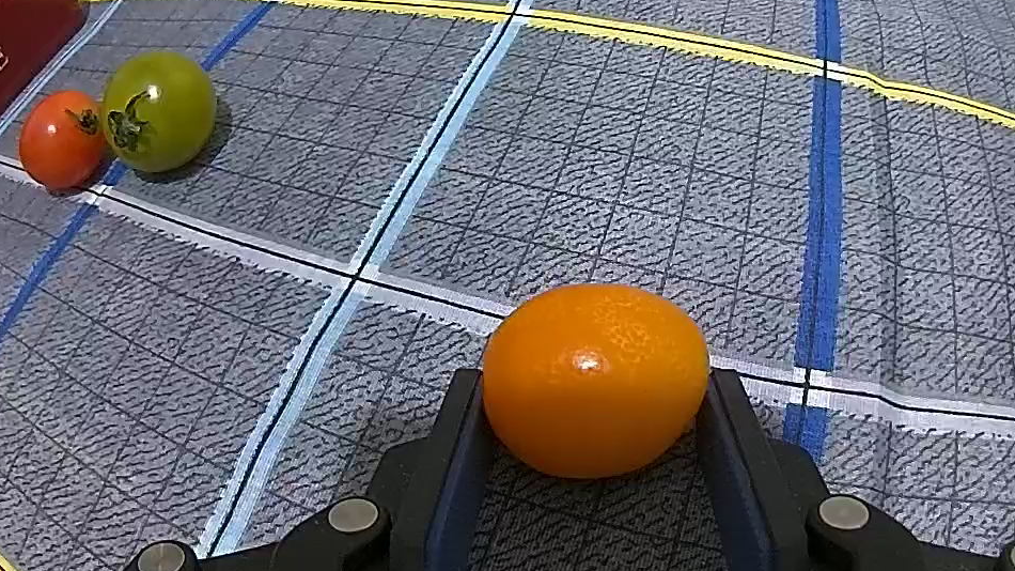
[request] Shifting my gaze from the small orange near column 596, row 380 to the red tomato near column 62, row 141 in this shot, do my eyes move left or right?
[reply] left
[request] Sorting the image centre and the red tomato near column 62, row 141 by x ascending, which comes first, the centre or the object?
[reply] the object
[request] In photo terms, if a rope tied to the green tomato near column 160, row 109 is pulled leftwards, does the green tomato near column 160, row 109 move away from the centre or toward the centre?
[reply] away from the centre
[request] If the camera's far clipping plane were pulled steadily inward, which of the small orange near column 596, row 380 or the red tomato near column 62, row 141 would get clipped first?
[reply] the red tomato
[request] With the camera turned upside down around its lens axis, which side of the green tomato near column 160, row 109 would the small orange near column 596, row 380 be on, left or right?
[reply] left
